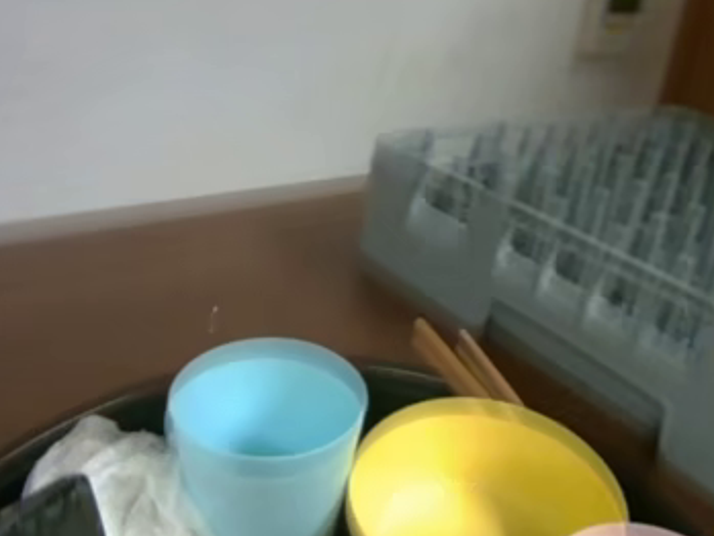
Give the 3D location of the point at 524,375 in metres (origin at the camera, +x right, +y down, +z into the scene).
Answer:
(0.115, 0.074, 0.444)

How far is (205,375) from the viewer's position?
0.930 feet

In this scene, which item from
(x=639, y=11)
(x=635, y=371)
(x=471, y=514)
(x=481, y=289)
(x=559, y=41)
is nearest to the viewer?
(x=471, y=514)

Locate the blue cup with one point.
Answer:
(264, 447)

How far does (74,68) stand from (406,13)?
1.127 ft

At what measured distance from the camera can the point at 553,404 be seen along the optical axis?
419mm

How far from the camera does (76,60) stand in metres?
0.570

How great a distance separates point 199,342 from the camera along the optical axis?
45.9 centimetres

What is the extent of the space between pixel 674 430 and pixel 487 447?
0.405ft

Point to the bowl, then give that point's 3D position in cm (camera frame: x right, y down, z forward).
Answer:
(475,516), at (5.9, 12.2, 31.9)

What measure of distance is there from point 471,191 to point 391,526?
25.9cm

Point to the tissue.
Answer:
[131,516]

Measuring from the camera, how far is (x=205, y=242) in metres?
0.595

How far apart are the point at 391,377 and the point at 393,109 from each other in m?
0.441

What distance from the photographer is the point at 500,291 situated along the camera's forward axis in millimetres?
469

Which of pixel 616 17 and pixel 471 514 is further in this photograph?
pixel 616 17

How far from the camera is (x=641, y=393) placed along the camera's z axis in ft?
1.264

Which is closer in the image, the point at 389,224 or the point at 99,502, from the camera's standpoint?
the point at 99,502

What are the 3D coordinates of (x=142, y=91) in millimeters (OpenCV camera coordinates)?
(-186, -155, 608)

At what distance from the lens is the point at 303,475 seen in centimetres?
24.4
